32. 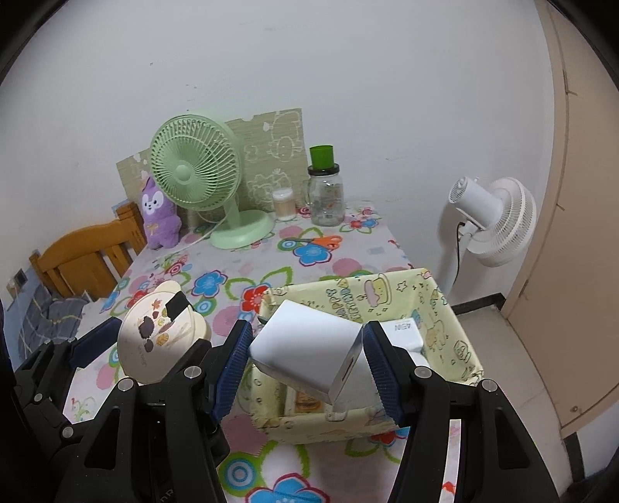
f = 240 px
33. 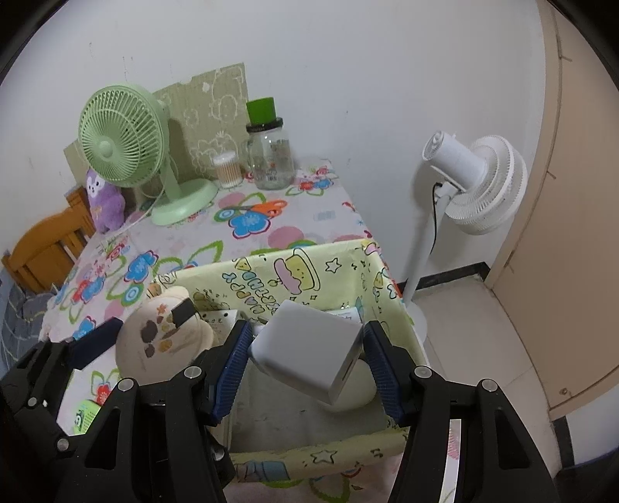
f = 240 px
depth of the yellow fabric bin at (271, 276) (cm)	19.2
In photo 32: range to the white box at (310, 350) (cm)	10.1
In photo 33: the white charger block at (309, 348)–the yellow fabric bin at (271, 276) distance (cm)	9.9
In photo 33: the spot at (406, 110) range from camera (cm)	49.0
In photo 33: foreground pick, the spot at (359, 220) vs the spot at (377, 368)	spot at (377, 368)
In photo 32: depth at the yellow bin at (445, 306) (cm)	21.2
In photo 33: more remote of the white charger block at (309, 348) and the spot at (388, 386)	white charger block at (309, 348)
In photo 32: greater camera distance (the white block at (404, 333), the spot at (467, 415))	white block at (404, 333)
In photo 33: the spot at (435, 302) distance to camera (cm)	104.3
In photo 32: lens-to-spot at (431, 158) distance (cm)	59.9
